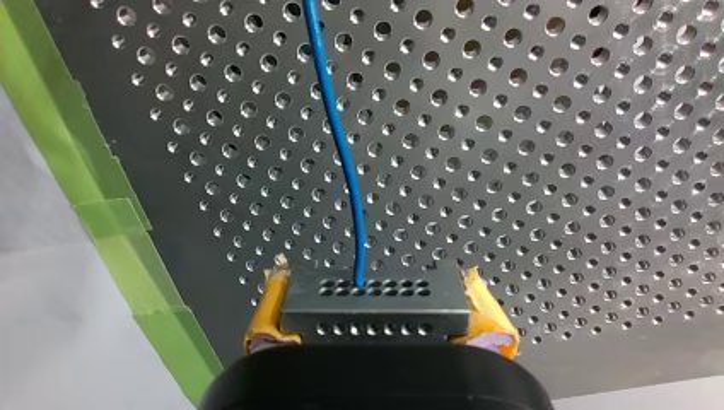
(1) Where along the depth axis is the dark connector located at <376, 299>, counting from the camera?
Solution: I'd say 4.4 in.
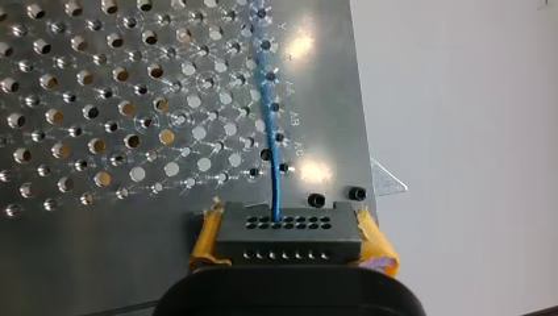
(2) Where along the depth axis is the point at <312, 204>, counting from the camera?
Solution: I'd say 10.4 in.
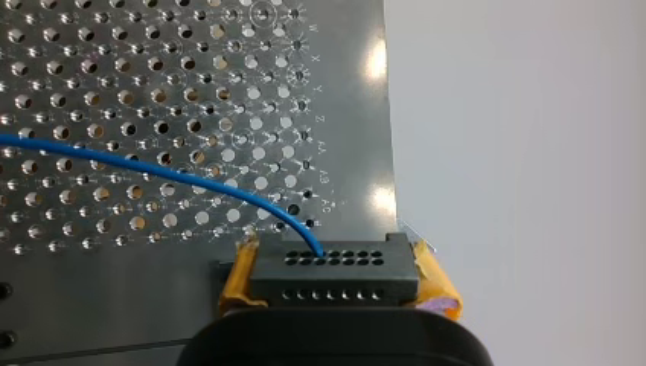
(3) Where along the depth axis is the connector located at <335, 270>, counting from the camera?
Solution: I'd say 4.4 in.
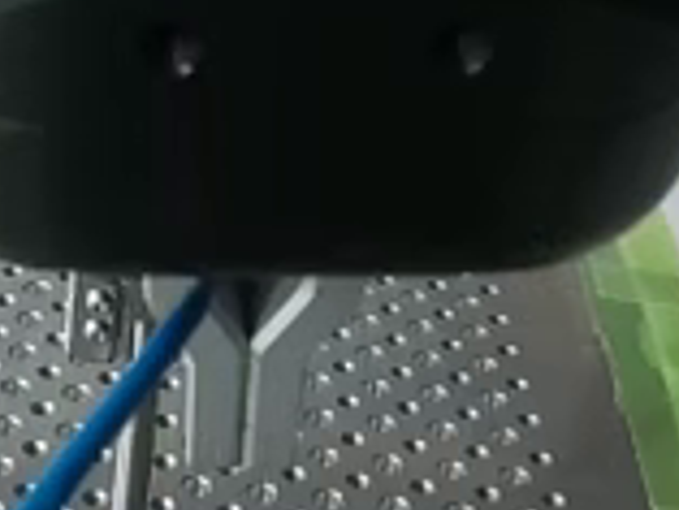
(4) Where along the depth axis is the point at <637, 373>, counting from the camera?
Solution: I'd say 19.0 in.
